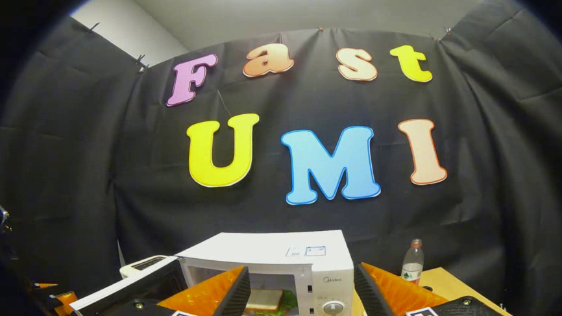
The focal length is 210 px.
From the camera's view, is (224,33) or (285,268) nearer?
(285,268)

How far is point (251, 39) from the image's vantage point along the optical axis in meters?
0.96

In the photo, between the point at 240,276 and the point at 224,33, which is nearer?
the point at 240,276

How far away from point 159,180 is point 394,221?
3.212ft

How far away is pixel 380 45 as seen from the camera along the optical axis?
0.83 meters

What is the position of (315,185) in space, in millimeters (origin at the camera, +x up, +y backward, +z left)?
(-111, -720, -120)

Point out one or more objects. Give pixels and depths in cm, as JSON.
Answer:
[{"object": "microwave", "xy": [297, 268], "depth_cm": 34.3}, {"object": "sandwich", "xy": [265, 300], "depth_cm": 40.6}]

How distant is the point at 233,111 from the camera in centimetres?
84.2

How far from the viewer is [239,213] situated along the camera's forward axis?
730 millimetres

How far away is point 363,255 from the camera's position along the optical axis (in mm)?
622

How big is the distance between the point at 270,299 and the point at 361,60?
3.555ft

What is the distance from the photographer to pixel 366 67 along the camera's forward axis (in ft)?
2.64

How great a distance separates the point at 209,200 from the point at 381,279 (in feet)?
2.46

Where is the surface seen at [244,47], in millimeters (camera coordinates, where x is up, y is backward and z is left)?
(669, -946, 201)

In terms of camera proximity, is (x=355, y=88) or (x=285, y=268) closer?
(x=285, y=268)

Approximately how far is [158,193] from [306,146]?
2.205 feet

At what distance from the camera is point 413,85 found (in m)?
0.74

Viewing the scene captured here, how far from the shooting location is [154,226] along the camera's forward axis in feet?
2.49
